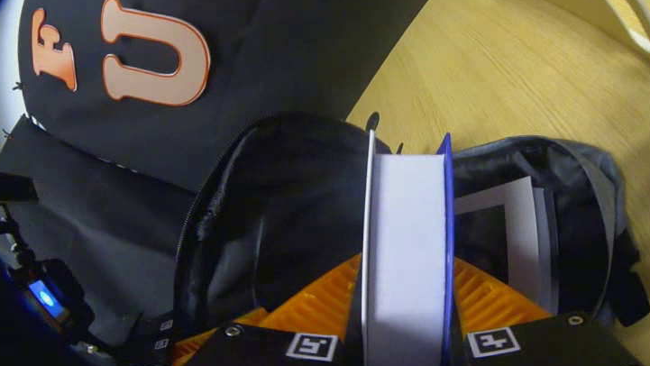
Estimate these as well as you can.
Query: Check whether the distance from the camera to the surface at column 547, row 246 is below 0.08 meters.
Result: no
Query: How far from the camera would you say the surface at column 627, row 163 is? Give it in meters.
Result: 0.129 meters
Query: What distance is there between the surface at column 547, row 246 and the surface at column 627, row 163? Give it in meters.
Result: 0.102 meters
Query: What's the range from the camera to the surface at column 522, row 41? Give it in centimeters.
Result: 24.2 centimeters
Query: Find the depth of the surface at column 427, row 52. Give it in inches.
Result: 17.5 inches
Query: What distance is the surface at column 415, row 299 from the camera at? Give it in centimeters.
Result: 10.8 centimeters
